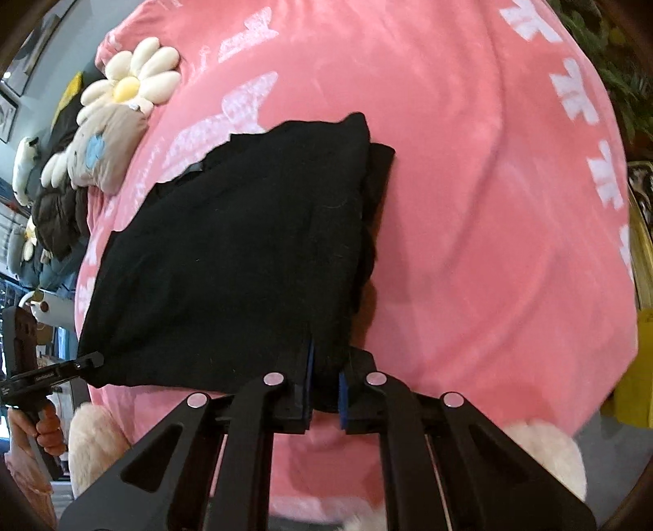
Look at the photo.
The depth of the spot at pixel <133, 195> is 36.4 cm.
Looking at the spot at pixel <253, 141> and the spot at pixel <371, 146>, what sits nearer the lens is the spot at pixel <371, 146>.
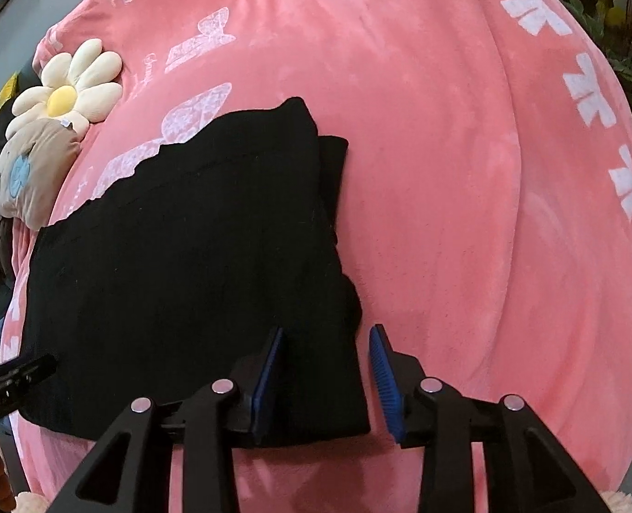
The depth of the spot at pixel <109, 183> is 27.5 cm.
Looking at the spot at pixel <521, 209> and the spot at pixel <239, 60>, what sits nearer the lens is the spot at pixel <521, 209>.
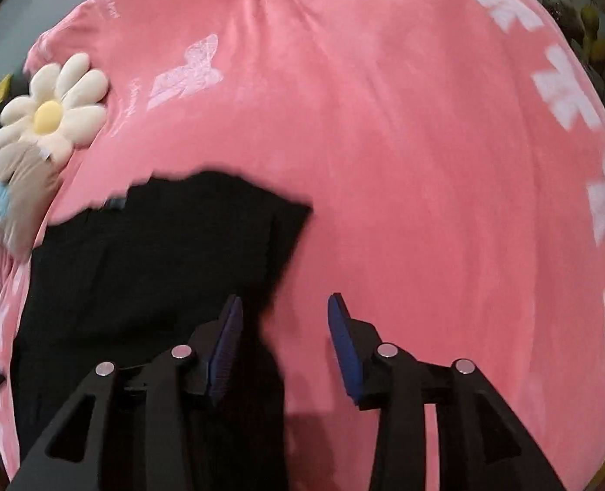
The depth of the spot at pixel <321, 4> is 37.6 cm.
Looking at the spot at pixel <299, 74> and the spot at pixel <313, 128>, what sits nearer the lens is the spot at pixel <313, 128>.
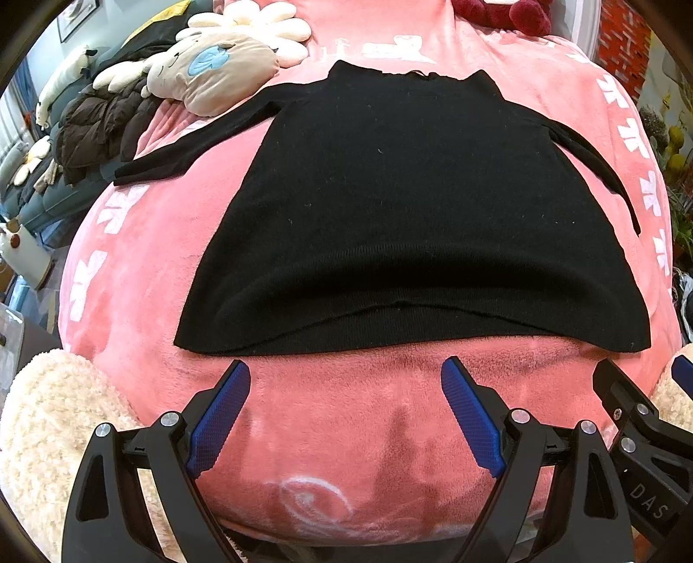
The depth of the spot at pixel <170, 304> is 19.0 cm.
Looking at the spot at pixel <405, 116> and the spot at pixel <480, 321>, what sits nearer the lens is the spot at pixel <480, 321>.
